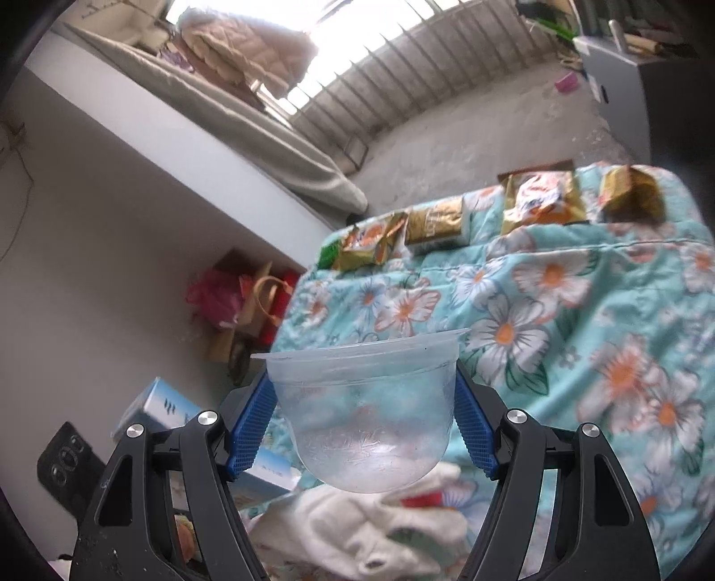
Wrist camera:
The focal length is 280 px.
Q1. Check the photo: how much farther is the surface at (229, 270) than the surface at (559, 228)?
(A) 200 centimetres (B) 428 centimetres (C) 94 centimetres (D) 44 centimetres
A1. (C) 94 centimetres

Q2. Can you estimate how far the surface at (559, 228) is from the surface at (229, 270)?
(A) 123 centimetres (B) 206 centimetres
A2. (A) 123 centimetres

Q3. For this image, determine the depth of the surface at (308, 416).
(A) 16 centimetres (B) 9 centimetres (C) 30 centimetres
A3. (B) 9 centimetres

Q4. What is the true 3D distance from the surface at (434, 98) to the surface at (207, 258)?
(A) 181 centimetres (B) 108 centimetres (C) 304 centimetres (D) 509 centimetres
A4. (A) 181 centimetres

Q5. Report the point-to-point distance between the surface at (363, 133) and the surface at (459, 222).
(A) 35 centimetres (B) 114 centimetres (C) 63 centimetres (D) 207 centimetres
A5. (D) 207 centimetres

